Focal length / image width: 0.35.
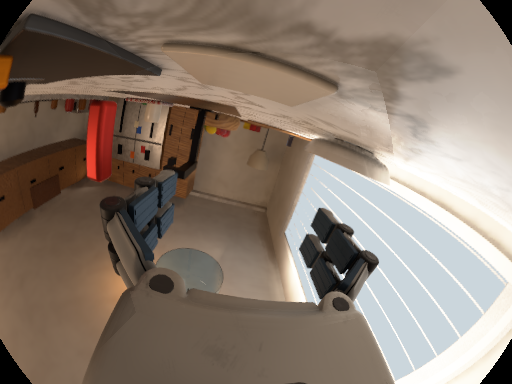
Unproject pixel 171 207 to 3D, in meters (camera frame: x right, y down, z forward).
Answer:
(-0.069, 0.013, 0.134)

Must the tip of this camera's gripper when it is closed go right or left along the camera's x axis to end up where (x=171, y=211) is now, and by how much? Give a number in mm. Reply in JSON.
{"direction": "left", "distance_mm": 59}

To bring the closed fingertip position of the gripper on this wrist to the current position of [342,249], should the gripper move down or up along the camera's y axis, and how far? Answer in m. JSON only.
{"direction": "down", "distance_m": 0.018}

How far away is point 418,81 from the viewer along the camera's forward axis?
4.4cm

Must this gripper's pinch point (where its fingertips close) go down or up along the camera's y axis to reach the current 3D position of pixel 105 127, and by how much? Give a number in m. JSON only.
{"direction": "up", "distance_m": 0.058}

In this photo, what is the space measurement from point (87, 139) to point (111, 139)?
1.7cm

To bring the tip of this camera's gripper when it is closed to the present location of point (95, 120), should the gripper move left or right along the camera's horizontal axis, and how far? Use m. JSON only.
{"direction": "left", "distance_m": 0.082}

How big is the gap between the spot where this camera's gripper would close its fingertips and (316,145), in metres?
0.404

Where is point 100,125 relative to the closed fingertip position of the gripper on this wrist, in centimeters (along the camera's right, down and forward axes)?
(-7.9, -5.8, -7.8)

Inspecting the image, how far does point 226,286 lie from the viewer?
1940 mm

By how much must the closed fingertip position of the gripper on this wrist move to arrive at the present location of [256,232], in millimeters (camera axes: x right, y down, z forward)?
(19, 739, 3124)

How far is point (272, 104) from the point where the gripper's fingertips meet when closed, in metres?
0.231

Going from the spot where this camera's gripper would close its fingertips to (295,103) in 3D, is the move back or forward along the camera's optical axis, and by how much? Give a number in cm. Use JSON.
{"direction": "forward", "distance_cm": 3.7}

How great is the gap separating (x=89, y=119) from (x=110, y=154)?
0.028 m

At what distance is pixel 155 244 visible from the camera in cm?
10.9

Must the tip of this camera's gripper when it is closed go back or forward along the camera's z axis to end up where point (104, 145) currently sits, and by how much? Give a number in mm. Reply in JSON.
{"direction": "back", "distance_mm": 70}

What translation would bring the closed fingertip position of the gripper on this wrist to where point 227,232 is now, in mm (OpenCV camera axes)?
(-486, 685, 2864)

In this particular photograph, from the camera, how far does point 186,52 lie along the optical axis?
8.7 centimetres

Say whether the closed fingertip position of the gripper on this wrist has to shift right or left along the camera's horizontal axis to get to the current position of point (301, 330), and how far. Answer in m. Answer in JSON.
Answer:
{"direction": "right", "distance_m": 0.023}

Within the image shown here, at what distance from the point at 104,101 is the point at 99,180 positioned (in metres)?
0.049
